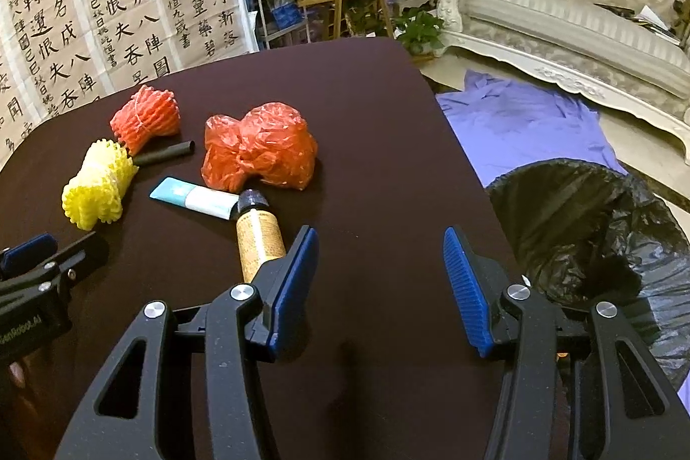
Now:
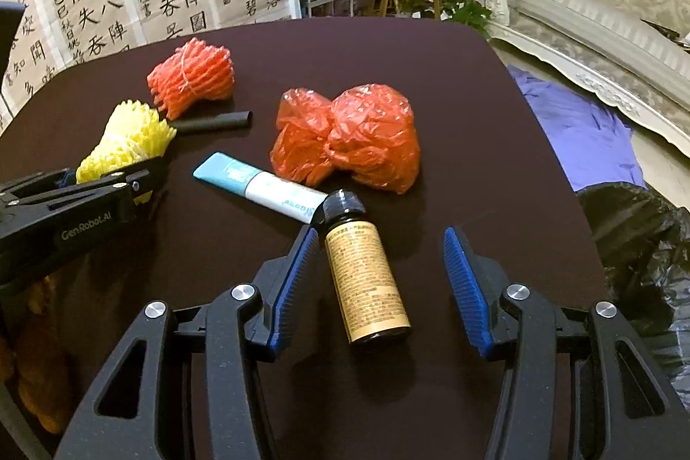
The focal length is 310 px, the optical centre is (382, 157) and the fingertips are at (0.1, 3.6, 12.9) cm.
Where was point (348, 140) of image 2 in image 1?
[250, 149]
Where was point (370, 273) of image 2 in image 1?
[264, 247]
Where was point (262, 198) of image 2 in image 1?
[197, 206]
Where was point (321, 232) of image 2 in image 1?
[235, 223]
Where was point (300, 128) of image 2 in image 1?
[220, 146]
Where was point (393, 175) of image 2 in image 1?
[288, 173]
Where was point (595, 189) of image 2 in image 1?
[525, 169]
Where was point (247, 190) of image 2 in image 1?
[186, 202]
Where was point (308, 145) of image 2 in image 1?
[227, 159]
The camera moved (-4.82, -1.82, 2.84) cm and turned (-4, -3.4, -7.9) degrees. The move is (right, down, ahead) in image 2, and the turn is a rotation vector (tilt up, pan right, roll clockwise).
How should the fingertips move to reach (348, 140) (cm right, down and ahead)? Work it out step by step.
Same point in image 1: (250, 149)
Lens distortion: too large to triangulate
Depth ≈ 14.4 cm
Right of the camera = (x - centre x) * depth / focal length = (348 - 382) * 14.4 / 310 = -1.6 cm
Down from the camera = (y - centre y) * depth / focal length = (140 - 157) * 14.4 / 310 = -0.8 cm
From the fingertips = (right, down, depth) - fingertips = (-1.6, -0.8, 14.4) - (0.1, 3.6, 12.9) = (-1.7, -4.4, 1.5) cm
Between the fingers? no
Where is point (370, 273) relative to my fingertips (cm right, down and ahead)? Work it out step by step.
Same point in image 1: (264, 247)
Lens distortion: too large to triangulate
Depth ≈ 11.0 cm
Right of the camera ≈ -0.5 cm
Down from the camera ≈ 4.3 cm
From the fingertips = (right, down, depth) - fingertips = (-0.5, 4.3, 11.0) - (0.1, 3.6, 12.9) = (-0.6, 0.7, -1.9) cm
Between the fingers? yes
